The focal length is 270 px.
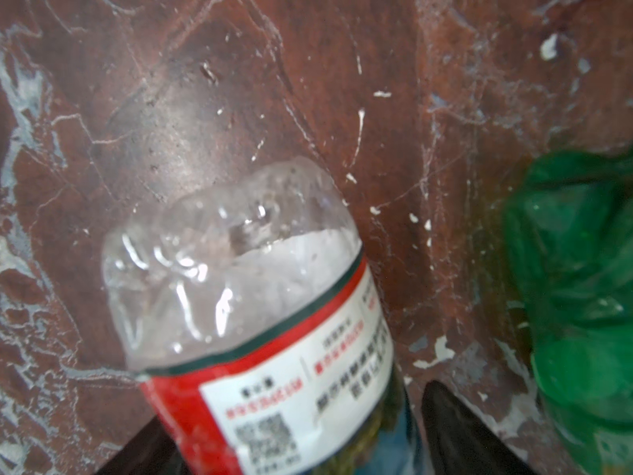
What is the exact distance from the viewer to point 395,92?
0.09m

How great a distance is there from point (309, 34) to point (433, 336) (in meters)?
0.12

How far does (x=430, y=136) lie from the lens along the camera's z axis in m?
0.10

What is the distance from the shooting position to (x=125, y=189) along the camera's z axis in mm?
103

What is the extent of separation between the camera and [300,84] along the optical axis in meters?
0.09

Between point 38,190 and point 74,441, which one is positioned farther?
point 74,441

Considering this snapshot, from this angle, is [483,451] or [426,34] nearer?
[483,451]

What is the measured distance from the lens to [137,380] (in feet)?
0.39

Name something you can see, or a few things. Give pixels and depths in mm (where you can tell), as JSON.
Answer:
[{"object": "crushed green bottle", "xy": [607, 267], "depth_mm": 63}, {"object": "red-labelled bottle", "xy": [254, 313]}]

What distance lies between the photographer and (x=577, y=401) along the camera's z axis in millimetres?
87

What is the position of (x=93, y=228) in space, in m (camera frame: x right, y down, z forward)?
(-0.091, -0.004, 0.107)

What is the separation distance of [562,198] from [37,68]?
175 mm

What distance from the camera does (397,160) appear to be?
98 millimetres

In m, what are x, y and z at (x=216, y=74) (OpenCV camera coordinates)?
(-0.036, -0.054, 0.094)

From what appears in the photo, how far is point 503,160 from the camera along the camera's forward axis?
0.317 ft

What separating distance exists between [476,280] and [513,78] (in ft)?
0.22

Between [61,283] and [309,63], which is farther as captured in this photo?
[61,283]

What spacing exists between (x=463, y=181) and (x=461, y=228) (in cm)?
1.6
